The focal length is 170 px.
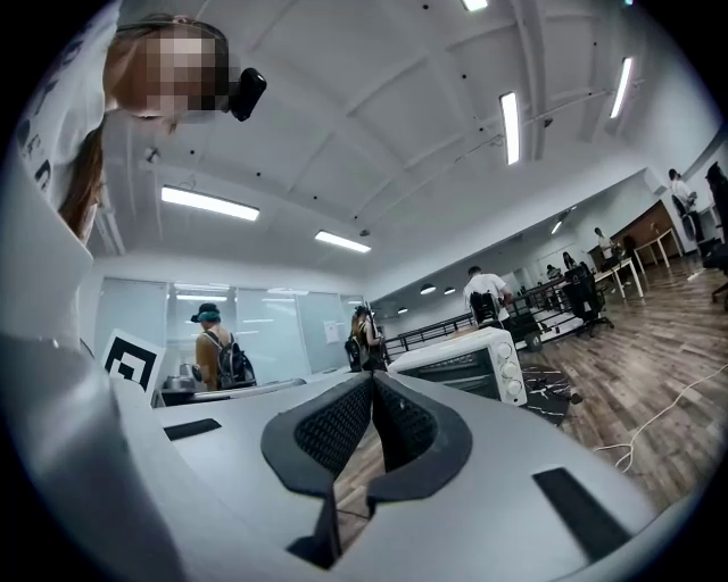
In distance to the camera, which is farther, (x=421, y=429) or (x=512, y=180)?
(x=512, y=180)

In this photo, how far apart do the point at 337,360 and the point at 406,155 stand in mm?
4065

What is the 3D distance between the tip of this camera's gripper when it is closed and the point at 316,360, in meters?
3.335

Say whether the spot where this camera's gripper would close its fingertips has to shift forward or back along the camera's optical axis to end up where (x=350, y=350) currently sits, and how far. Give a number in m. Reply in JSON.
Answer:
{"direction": "forward", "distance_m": 2.096}

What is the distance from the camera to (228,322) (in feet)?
7.264

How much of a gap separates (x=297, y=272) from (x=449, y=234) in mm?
3344

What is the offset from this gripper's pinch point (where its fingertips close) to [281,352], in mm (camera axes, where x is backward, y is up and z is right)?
(-2524, -1029, -1533)

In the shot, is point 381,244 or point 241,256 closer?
point 241,256

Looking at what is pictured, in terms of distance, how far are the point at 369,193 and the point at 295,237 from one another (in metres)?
1.785

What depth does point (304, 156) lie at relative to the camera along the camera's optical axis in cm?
208.6

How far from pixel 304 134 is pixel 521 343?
490.0 cm

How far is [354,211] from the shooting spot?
137.63 inches

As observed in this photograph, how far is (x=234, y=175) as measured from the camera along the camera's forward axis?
187.2 centimetres

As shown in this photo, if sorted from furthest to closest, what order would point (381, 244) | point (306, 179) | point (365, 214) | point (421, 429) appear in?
point (381, 244) → point (365, 214) → point (306, 179) → point (421, 429)

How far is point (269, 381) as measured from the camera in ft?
7.452

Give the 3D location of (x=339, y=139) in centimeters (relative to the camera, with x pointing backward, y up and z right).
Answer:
(-199.3, 217.6, -47.0)

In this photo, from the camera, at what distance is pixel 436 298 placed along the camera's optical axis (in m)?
4.601

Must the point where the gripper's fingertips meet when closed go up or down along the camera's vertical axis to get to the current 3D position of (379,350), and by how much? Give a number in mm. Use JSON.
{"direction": "down", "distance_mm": 758}

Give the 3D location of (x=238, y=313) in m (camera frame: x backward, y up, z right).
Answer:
(-2.371, -0.385, -2.175)

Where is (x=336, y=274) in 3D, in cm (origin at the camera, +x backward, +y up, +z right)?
(-419.3, 37.3, -88.9)

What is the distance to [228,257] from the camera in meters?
2.537

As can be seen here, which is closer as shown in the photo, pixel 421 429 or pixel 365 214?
pixel 421 429

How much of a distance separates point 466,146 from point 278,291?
4.429 metres

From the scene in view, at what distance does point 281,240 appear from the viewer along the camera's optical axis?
3.410 m

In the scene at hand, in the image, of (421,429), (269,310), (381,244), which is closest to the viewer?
(421,429)

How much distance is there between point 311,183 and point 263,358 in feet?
9.870

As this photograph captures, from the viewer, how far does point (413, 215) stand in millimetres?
3805
